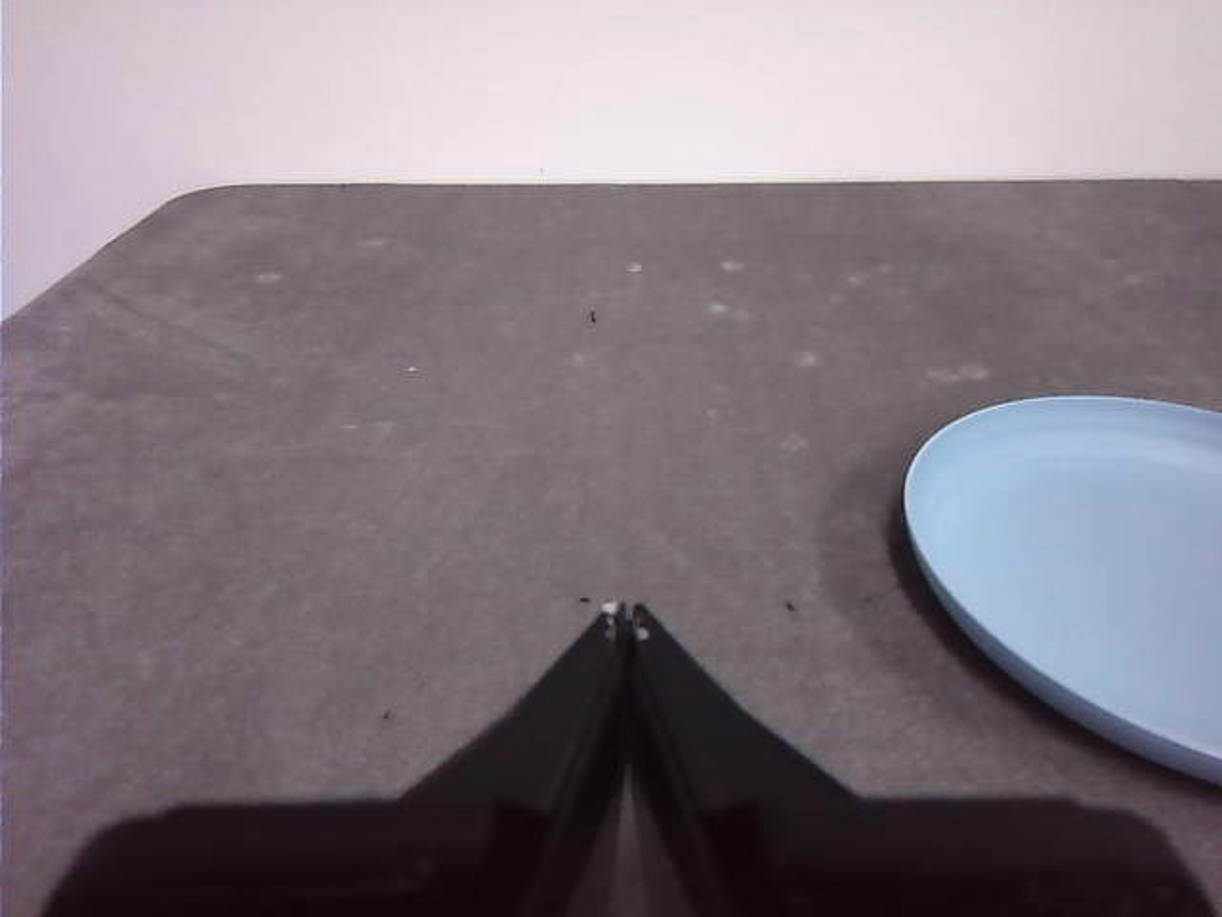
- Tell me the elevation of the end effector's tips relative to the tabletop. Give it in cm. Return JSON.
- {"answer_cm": 11.8}
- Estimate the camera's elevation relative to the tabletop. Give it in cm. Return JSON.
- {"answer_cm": 21.4}
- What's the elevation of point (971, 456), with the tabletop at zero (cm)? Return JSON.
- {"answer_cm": 1.8}
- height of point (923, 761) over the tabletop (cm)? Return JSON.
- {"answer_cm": 0.0}
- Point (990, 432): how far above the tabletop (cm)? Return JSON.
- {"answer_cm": 2.2}
